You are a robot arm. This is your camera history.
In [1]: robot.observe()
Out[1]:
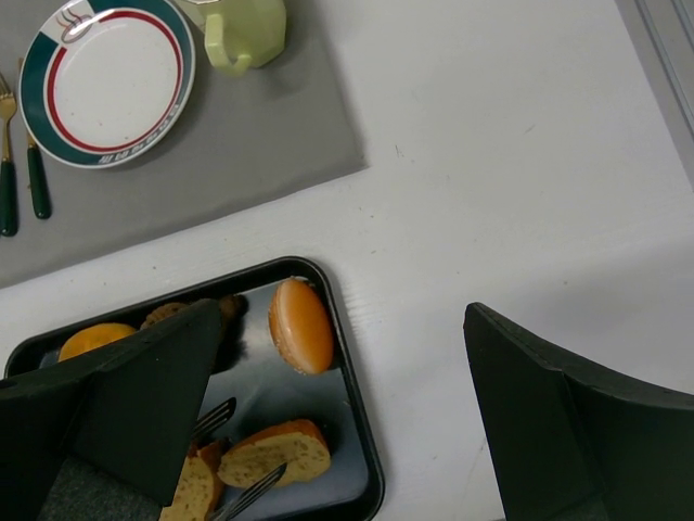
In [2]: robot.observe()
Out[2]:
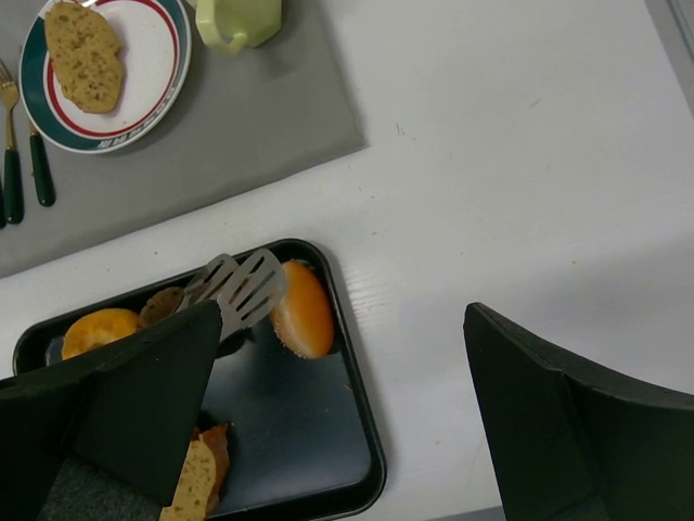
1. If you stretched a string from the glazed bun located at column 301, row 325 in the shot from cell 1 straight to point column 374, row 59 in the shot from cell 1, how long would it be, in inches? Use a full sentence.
Taking depth into account, the glazed bun located at column 301, row 325 in the shot from cell 1 and point column 374, row 59 in the shot from cell 1 are 10.6 in apart.
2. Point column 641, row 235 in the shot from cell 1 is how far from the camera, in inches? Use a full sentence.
Point column 641, row 235 in the shot from cell 1 sits 14.4 in from the camera.
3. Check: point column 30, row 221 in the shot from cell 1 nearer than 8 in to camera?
No.
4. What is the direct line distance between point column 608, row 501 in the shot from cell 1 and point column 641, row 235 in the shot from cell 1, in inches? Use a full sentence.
A string stretched from point column 608, row 501 in the shot from cell 1 to point column 641, row 235 in the shot from cell 1 would measure 14.6 in.
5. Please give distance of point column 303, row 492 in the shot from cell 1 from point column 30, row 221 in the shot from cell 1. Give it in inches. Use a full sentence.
As the crow flies, point column 303, row 492 in the shot from cell 1 to point column 30, row 221 in the shot from cell 1 is 15.7 in.
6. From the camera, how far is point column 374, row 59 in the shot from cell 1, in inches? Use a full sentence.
Point column 374, row 59 in the shot from cell 1 lies at roughly 16.6 in from the camera.
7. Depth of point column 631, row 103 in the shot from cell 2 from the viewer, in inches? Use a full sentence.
Looking through the camera, point column 631, row 103 in the shot from cell 2 is about 14.2 in away.
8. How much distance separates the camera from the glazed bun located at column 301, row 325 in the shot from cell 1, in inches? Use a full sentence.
The estimated depth of the glazed bun located at column 301, row 325 in the shot from cell 1 from the camera is 13.9 in.
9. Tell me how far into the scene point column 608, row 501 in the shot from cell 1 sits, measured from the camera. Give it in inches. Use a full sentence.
Point column 608, row 501 in the shot from cell 1 is at a depth of 2.6 in.
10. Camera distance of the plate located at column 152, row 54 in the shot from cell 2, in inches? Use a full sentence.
The depth of the plate located at column 152, row 54 in the shot from cell 2 is 17.2 in.
